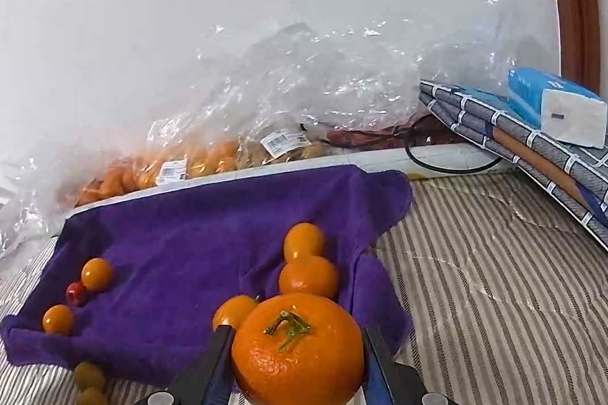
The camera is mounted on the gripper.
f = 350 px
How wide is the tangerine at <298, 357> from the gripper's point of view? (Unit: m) 0.04 m
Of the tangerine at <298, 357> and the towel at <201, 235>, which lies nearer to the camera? the tangerine
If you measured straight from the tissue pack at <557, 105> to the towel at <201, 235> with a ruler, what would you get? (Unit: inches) 16 in
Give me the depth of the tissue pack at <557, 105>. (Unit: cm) 26 cm
